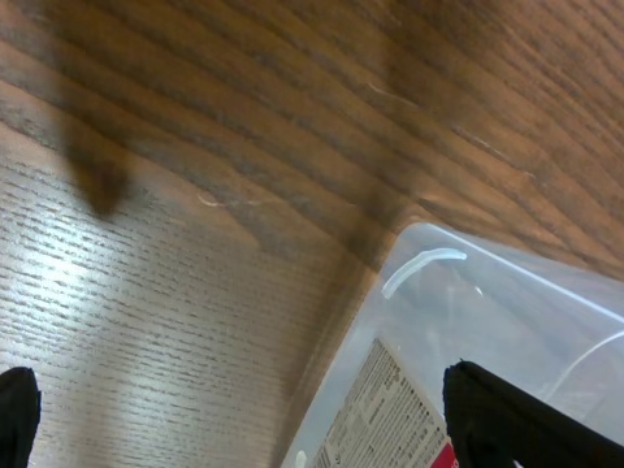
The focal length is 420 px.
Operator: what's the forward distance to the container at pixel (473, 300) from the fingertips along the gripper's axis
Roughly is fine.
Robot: approx. 9 cm
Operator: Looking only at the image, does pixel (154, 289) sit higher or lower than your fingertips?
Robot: higher
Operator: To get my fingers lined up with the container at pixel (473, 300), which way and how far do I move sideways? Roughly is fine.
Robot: right 10 cm
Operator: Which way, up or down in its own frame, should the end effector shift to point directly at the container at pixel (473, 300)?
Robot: down
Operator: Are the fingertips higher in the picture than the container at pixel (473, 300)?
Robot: no
